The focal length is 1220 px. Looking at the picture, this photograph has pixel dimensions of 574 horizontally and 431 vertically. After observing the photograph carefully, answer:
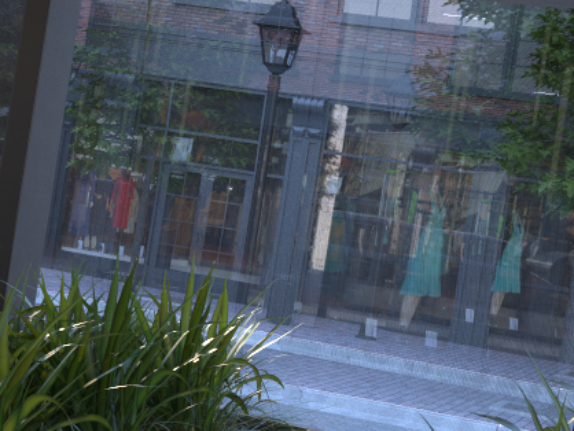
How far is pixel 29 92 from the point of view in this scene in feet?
13.9

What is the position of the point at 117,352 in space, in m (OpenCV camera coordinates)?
(-0.38, 0.30, 2.72)

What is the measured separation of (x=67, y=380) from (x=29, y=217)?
1.69 metres

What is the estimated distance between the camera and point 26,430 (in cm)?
253

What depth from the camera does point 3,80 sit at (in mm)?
27055

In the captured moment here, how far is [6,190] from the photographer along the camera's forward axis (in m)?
4.25

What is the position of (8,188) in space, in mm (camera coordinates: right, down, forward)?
(-968, -94, 4249)

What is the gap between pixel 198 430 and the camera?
3.14 m

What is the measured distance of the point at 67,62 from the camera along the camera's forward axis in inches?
173

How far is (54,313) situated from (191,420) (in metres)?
0.62

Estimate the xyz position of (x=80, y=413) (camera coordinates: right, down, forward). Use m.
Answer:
(-0.45, 0.43, 2.65)

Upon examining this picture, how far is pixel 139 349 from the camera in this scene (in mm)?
3044

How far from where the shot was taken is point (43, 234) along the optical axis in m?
4.40

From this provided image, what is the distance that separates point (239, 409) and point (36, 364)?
1.12m

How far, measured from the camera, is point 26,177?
4.25 meters
